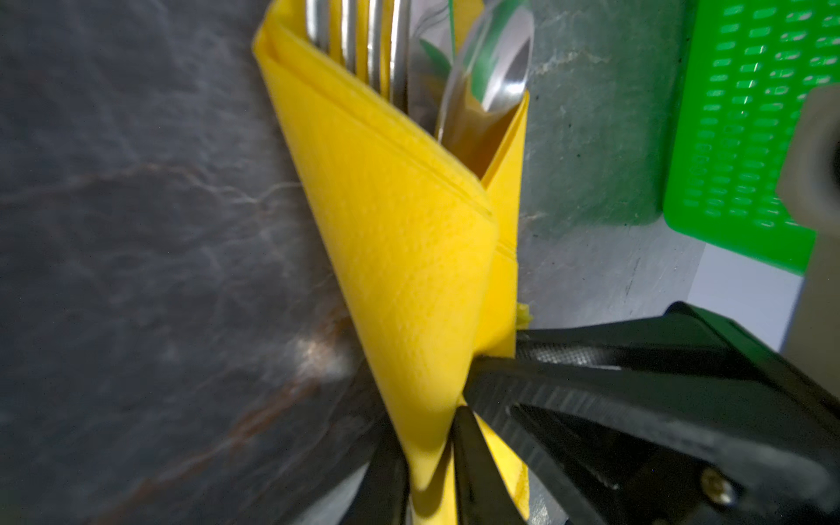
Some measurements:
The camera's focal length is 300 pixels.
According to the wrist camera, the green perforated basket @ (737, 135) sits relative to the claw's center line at 71 millimeters up.
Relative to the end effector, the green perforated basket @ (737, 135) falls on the right.
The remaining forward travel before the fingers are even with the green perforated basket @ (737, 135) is 115 millimeters.
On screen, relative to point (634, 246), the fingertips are lower.
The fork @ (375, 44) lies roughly 98 millimeters from the fingertips.
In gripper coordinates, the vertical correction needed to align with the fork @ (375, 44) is 97 millimeters up.
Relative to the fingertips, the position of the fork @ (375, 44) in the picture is higher.
